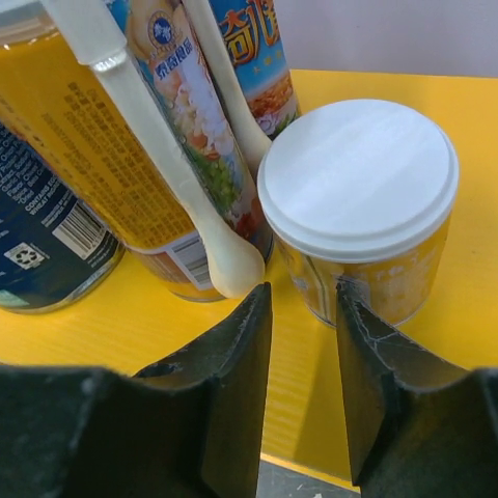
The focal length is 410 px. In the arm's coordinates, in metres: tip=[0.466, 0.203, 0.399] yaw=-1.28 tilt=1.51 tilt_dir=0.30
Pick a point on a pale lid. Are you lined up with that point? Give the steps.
Pale lid: pixel (357, 181)
Spot straight below the gripper: (302, 295)
Error right in the picture ≈ 0.022 m
Error up in the picture ≈ 0.019 m
Picture right, in the arm's axes = (cos(yaw), sin(yaw)) = (cos(-1.28), sin(-1.28)) = (0.287, -0.958)
Picture up, in the arm's axes = (-sin(yaw), cos(yaw)) = (0.958, 0.287)
Move = error right × picture right + error up × picture up = 0.022 × (0.287, -0.958) + 0.019 × (0.958, 0.287) = (0.025, -0.016) m
New position = tip + move = (0.466, 0.203) + (0.025, -0.016) = (0.491, 0.187) m
Distance to move = √(0.025² + (-0.016)²) = 0.030 m
Lined up (within 0.02 m)? 0.030 ≥ 0.02, so no
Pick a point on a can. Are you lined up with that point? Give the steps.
Can: pixel (44, 251)
Spot straight below the gripper: (302, 295)
Error right in the picture ≈ -0.118 m
Error up in the picture ≈ 0.031 m
Picture right, in the arm's axes = (cos(yaw), sin(yaw)) = (cos(-1.28), sin(-1.28)) = (0.287, -0.958)
Picture up, in the arm's axes = (-sin(yaw), cos(yaw)) = (0.958, 0.287)
Move = error right × picture right + error up × picture up = -0.118 × (0.287, -0.958) + 0.031 × (0.958, 0.287) = (-0.004, 0.122) m
New position = tip + move = (0.466, 0.203) + (-0.004, 0.122) = (0.462, 0.325) m
Distance to move = √((-0.004)² + 0.122²) = 0.122 m
Lined up (within 0.02 m)? 0.122 ≥ 0.02, so no
